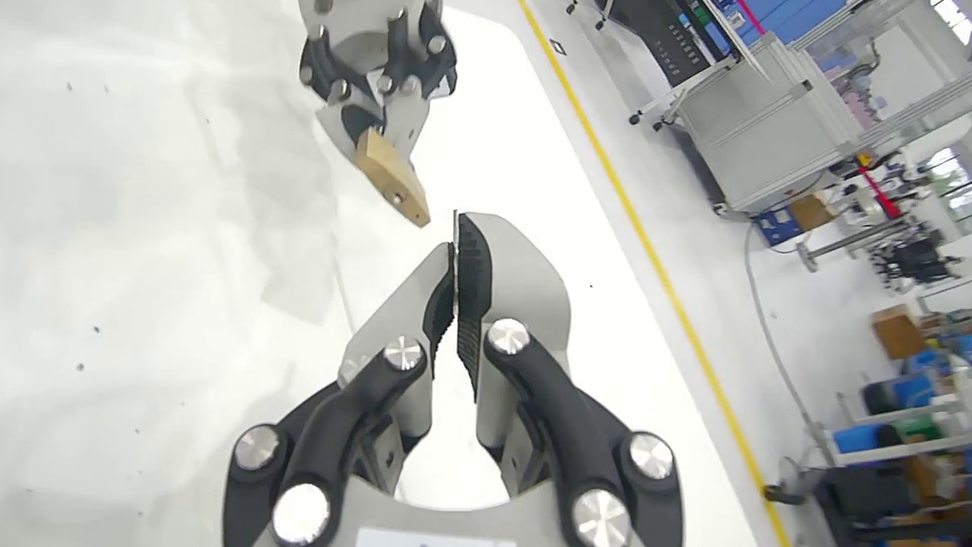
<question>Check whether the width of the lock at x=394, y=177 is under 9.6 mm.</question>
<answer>nope</answer>
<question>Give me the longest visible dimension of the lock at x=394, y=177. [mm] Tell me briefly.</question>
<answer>At full length, the lock at x=394, y=177 measures close to 52 mm.</answer>
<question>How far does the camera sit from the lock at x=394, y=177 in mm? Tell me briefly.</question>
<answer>The lock at x=394, y=177 has a depth from the camera of 192 mm.</answer>
